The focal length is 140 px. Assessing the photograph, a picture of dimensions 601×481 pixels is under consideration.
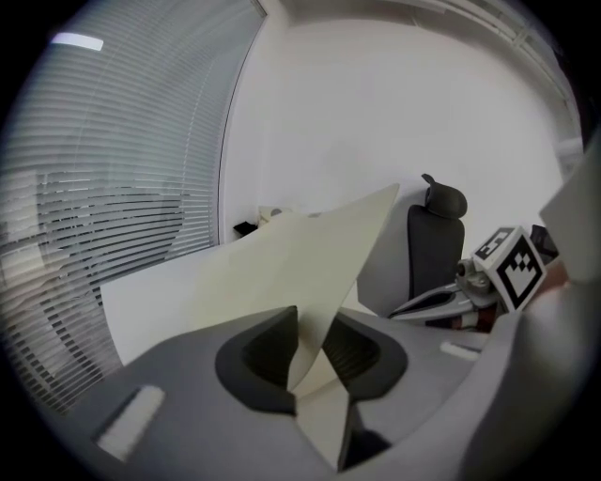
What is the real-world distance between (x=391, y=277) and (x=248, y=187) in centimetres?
92.5

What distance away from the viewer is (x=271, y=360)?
0.060 metres

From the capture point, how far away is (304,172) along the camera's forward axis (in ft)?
2.365

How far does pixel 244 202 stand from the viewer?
715mm

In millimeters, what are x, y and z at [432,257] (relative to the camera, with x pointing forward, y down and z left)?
(445, 75, -517)

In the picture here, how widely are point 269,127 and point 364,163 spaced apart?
0.589 meters

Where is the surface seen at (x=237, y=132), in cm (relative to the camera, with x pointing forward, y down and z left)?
(55.5, -51.6, 31.8)

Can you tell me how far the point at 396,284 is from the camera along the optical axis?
2.230ft

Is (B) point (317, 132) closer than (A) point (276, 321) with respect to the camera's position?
No

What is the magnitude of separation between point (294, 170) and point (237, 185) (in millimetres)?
316

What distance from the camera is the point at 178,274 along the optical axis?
325mm

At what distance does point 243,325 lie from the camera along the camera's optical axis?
0.060 meters

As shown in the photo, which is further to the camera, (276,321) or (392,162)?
(392,162)

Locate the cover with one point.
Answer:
(300, 255)

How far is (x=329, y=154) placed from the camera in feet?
2.174

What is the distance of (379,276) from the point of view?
704 millimetres

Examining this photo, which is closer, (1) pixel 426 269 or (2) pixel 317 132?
(1) pixel 426 269

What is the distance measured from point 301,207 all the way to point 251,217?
0.297 m
